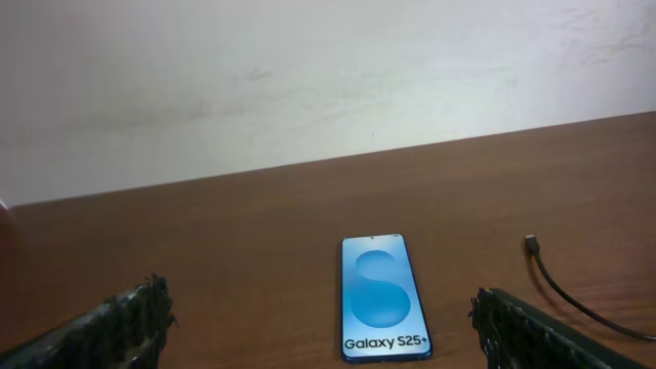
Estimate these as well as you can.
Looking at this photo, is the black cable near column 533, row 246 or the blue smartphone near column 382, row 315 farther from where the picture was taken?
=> black cable
